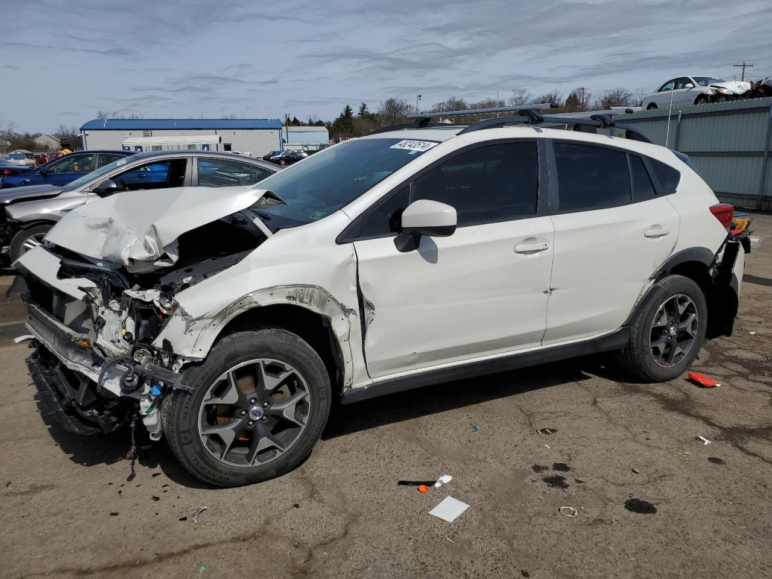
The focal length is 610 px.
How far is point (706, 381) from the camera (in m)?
4.840
